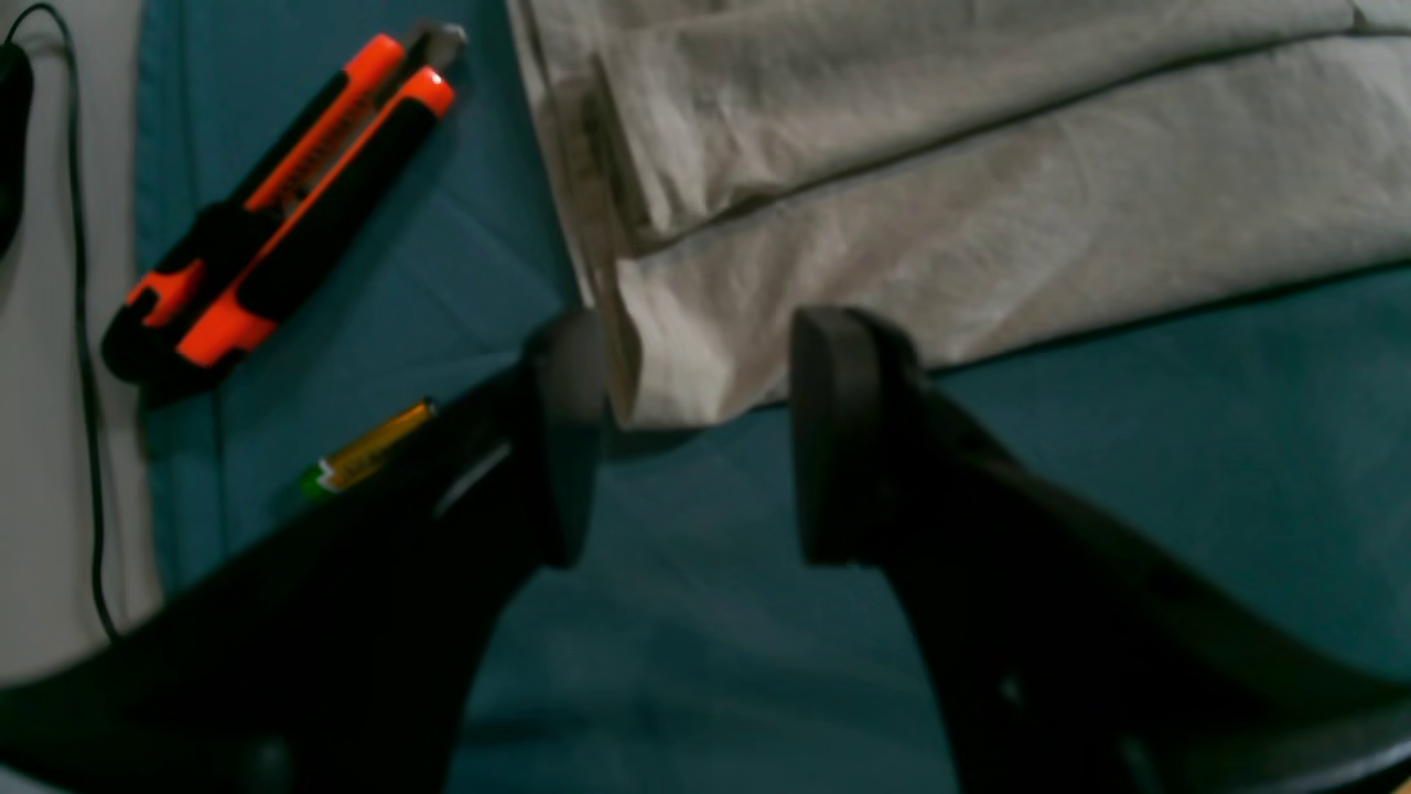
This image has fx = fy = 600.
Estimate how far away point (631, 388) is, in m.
0.196
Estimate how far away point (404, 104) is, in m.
0.199
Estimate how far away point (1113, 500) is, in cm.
18.6
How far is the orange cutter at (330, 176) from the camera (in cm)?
20.1
